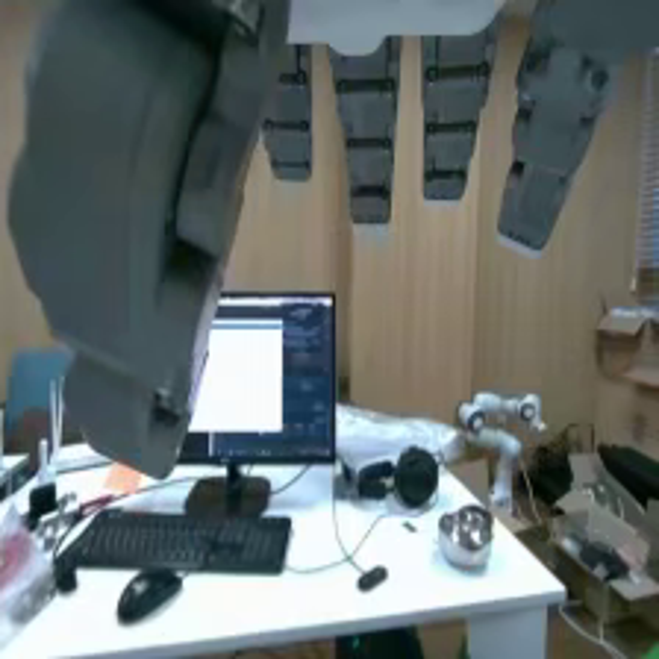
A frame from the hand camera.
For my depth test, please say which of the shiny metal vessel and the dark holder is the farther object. The dark holder.
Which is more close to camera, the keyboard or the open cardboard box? The keyboard.
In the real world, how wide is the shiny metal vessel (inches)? 4.1 inches.
